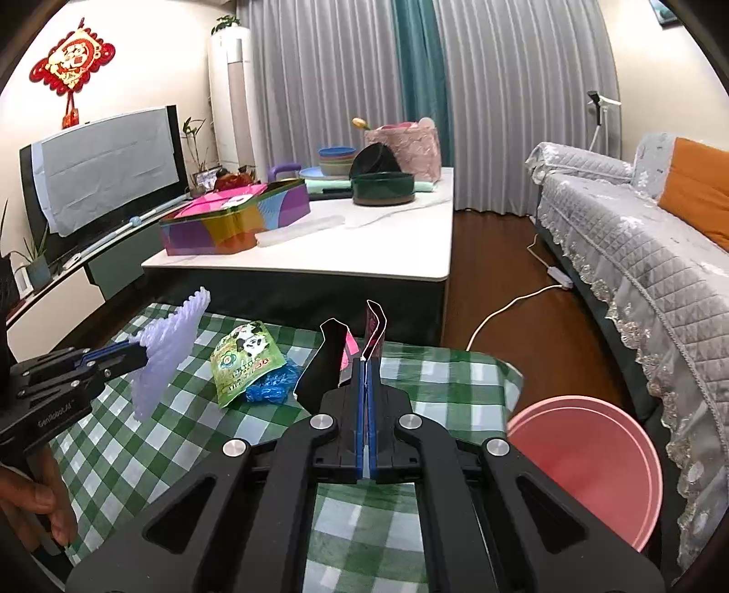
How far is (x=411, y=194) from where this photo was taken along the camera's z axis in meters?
0.57

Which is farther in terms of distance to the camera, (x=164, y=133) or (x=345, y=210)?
(x=164, y=133)

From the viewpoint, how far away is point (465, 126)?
5.409ft

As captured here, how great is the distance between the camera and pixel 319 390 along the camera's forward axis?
14.3 centimetres

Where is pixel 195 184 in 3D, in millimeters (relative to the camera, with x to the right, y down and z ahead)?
(-1118, -762, 1498)

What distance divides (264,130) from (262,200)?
2.06m

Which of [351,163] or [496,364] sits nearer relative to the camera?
[496,364]

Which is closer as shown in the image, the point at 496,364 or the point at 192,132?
the point at 496,364

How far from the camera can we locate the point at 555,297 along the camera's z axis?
92.1 cm

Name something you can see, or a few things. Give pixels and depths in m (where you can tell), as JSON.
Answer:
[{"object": "flattened dark carton", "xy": [331, 361], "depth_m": 0.153}, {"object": "crumpled blue wrapper", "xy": [269, 390], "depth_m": 0.279}, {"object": "pink bin", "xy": [592, 465]}, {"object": "green panda packet", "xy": [244, 361], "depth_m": 0.335}]

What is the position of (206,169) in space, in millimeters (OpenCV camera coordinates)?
(-1140, -936, 1625)

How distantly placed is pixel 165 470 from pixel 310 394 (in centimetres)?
23.3

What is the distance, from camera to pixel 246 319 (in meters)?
0.42

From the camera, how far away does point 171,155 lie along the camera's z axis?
124.7 cm

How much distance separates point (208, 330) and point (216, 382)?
13.2 cm

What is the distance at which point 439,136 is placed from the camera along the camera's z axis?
1715 millimetres

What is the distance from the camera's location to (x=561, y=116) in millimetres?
1324

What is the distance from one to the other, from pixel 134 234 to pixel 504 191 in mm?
2408
